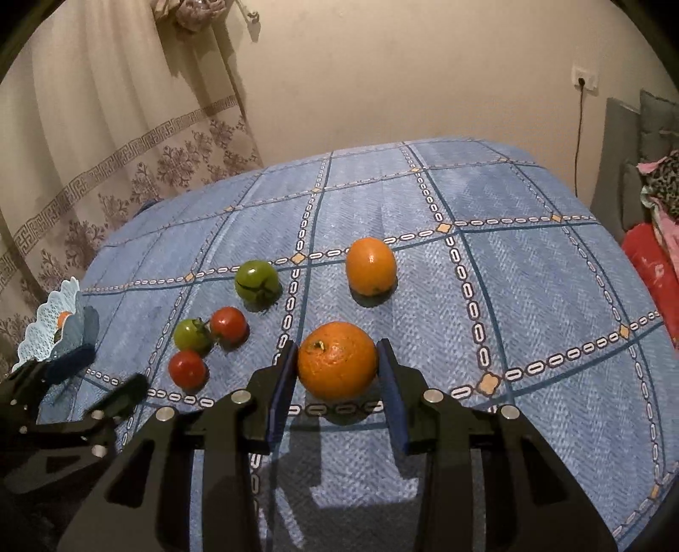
Operator: Which of these is closer to the viewer: the spot at pixel (444, 209) or the spot at pixel (385, 260)?
Robot: the spot at pixel (385, 260)
Operator: Could you tell me how far apart the spot at pixel (242, 403) and the spot at pixel (509, 209) really are? A rough figure will do. Spell it out.
Robot: twenty-five centimetres
Operator: camera to the spot at pixel (509, 209) distance pls
A rough figure will do. Spell it out.
Robot: twenty centimetres
Operator: Which of these two is further from the camera: the spot at pixel (428, 218), the spot at pixel (455, 143)?
Robot: the spot at pixel (455, 143)
Operator: Am I right that the spot at pixel (242, 403) is closer to the camera than the spot at pixel (175, 270), or not?
Robot: yes
